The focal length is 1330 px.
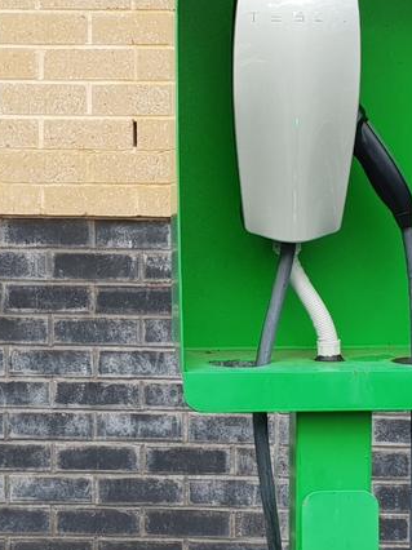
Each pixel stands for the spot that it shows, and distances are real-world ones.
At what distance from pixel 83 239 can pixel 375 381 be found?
2497 mm

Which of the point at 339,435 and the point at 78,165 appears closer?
the point at 339,435

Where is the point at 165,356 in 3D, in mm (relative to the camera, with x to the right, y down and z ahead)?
(-138, 283, 4607)

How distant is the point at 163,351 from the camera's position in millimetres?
4600

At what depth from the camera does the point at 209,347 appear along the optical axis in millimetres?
2487

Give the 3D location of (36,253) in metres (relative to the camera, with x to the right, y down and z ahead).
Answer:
(-0.58, -0.07, 4.63)

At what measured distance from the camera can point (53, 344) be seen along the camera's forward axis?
15.3ft

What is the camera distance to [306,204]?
2.22m

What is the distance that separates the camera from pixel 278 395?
2.21 meters

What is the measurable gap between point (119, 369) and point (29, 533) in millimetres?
670

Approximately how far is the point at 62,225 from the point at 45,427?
0.71 m

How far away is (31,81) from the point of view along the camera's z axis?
4.54 m

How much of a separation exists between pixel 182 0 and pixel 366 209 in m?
0.50

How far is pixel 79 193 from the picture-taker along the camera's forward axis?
4563 mm

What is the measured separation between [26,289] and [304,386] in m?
2.56

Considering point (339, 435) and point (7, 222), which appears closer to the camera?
point (339, 435)

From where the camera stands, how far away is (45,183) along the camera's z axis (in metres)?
4.58

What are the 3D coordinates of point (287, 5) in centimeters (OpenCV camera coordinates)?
(13, -42, 210)

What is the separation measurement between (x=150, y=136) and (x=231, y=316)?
82.4 inches

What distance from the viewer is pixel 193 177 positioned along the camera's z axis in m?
2.45

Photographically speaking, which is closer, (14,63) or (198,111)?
(198,111)
